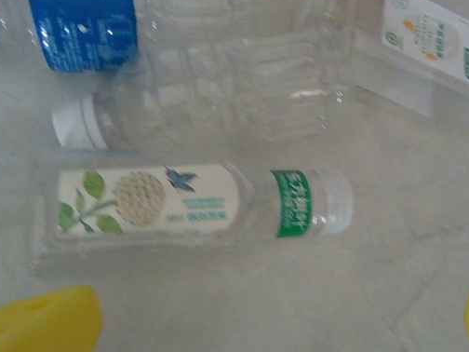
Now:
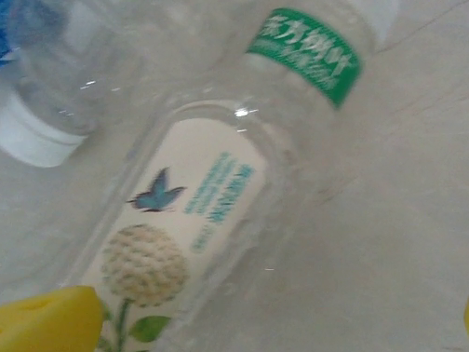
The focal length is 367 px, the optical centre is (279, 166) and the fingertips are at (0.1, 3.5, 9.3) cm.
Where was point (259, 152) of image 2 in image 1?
[236, 214]
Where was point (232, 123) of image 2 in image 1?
[236, 192]
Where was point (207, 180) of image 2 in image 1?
[206, 200]
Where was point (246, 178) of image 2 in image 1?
[219, 217]
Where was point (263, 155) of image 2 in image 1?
[236, 218]
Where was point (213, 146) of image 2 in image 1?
[222, 190]
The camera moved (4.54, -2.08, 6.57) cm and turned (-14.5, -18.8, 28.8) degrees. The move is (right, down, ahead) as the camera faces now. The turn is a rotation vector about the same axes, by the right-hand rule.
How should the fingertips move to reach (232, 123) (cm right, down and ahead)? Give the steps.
Match in image 1: (236, 192)
Lens distortion: small
Corrected for the turn = (236, 192) rotated by (14.5, 18.8, -28.8) degrees = (348, 89)
Shift in x = 348 − 232 = 116 px
Pixels from centre = 348 − 279 = 69 px
Depth = (focal length × move right − pixels from centre × move ahead) ÷ shift = (367 × 4.54 − 69 × 6.57) ÷ 116 = (1666.18 − 453.33) ÷ 116 = 1212.85 ÷ 116 = 10.5 cm
Right of the camera = (x − centre x) × depth ÷ focal length = (232 − 279) × 10.5 ÷ 367 = -1.3 cm
Down from the camera = (y − centre y) × depth ÷ focal length = (123 − 166) × 10.5 ÷ 367 = -1.2 cm
Offset = (right, down, depth) − fingertips = (-1.3, -1.2, 10.5) − (0.1, 3.5, 9.3) = (-1.4, -4.7, 1.2) cm
Would the fingertips close on that exact spot? no
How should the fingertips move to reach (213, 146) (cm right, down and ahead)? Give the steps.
Match in image 1: (222, 190)
Lens distortion: small
Corrected for the turn = (222, 190) rotated by (14.5, 18.8, -28.8) degrees = (335, 94)
Shift in x = 335 − 213 = 122 px
Pixels from centre = 335 − 279 = 56 px
Depth = (focal length × move right − pixels from centre × move ahead) ÷ shift = (367 × 4.54 − 56 × 6.57) ÷ 122 = (1666.18 − 367.92) ÷ 122 = 1298.26 ÷ 122 = 10.6 cm
Right of the camera = (x − centre x) × depth ÷ focal length = (213 − 279) × 10.6 ÷ 367 = -1.9 cm
Down from the camera = (y − centre y) × depth ÷ focal length = (146 − 166) × 10.6 ÷ 367 = -0.6 cm
Offset = (right, down, depth) − fingertips = (-1.9, -0.6, 10.6) − (0.1, 3.5, 9.3) = (-2.0, -4.1, 1.3) cm
Would the fingertips close on that exact spot? no
